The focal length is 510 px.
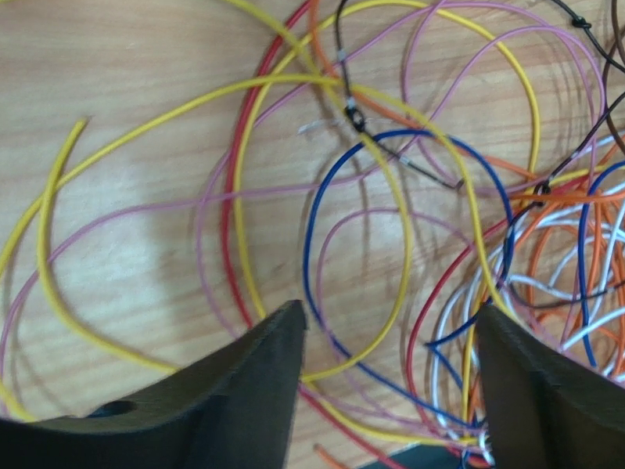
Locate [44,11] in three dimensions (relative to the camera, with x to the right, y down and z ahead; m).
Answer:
(-0.067, -0.057, 0.143)

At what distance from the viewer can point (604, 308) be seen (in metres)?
0.179

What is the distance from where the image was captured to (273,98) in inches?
6.11

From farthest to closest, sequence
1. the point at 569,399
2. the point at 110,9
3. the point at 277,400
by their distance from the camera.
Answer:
the point at 110,9, the point at 277,400, the point at 569,399

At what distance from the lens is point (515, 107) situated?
168mm

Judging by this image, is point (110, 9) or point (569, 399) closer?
point (569, 399)

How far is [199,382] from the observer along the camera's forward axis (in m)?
0.090

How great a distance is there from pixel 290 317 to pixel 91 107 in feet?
0.257

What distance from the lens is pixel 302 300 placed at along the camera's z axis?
0.166 metres

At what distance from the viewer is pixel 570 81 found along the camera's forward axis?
0.170 m

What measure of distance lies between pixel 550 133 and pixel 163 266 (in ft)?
0.446

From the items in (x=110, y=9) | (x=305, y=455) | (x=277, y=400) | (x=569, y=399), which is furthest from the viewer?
(x=305, y=455)

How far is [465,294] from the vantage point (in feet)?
0.564

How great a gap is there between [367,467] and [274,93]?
0.430ft

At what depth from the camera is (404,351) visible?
17.3cm

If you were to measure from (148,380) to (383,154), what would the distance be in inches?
3.96

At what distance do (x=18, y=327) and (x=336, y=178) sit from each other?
9.9cm

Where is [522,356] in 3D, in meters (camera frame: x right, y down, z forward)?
(0.041, 0.024, 0.095)

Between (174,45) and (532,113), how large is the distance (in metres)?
0.116

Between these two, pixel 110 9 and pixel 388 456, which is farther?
pixel 388 456

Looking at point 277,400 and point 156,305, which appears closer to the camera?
point 277,400

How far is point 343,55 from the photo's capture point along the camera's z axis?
0.484 feet

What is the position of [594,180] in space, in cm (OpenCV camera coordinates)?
(9.6, -1.9, 16.1)
